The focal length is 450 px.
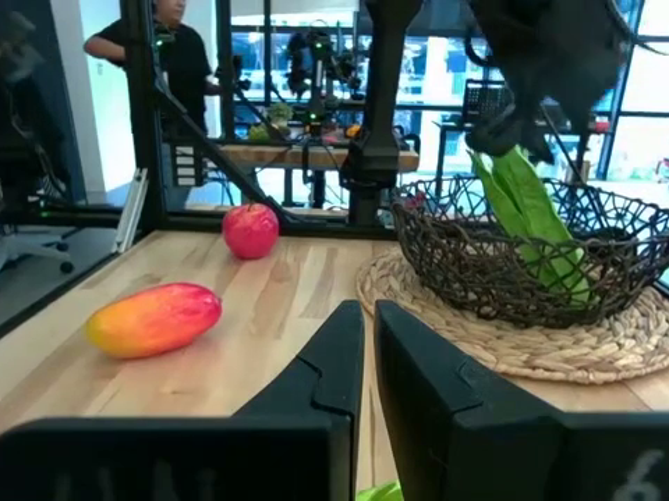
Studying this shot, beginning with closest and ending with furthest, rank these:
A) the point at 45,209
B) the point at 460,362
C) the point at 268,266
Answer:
the point at 460,362, the point at 268,266, the point at 45,209

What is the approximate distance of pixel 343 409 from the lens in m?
0.060

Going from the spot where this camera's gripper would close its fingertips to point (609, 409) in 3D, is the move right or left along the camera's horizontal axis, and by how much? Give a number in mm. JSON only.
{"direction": "right", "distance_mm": 210}

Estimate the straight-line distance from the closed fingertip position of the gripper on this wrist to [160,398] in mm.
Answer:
306

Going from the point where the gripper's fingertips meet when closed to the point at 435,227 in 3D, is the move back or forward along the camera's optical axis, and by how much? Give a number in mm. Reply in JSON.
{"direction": "forward", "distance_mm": 347}

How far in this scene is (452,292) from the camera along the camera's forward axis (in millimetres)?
489

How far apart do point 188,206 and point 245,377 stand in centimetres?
51.3

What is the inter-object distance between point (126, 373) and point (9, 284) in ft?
9.490

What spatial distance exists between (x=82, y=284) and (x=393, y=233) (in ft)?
1.475

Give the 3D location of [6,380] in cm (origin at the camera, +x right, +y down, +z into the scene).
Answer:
(-26.6, 10.6, 36.9)

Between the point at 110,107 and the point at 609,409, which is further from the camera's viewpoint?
the point at 110,107

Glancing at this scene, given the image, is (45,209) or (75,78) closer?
(45,209)

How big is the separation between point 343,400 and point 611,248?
40.5 centimetres

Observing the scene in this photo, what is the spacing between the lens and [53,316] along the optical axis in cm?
47.2

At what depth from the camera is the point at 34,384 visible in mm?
365

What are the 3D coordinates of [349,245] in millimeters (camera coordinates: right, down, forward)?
(23, -8, 727)

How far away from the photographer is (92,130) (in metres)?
3.351

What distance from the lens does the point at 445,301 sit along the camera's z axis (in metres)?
0.515

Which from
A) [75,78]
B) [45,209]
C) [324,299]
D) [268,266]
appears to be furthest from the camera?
[75,78]

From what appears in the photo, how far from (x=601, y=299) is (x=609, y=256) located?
0.161ft

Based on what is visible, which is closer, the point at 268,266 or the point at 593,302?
the point at 593,302

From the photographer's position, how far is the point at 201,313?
1.393ft

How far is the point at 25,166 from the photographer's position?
0.776 meters

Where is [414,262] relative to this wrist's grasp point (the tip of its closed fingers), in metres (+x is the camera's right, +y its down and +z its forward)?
(0.079, -0.006, 0.408)

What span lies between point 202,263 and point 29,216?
394mm

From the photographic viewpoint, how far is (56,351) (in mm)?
411

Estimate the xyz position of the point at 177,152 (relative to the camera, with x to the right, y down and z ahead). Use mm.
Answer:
(-267, -168, 784)
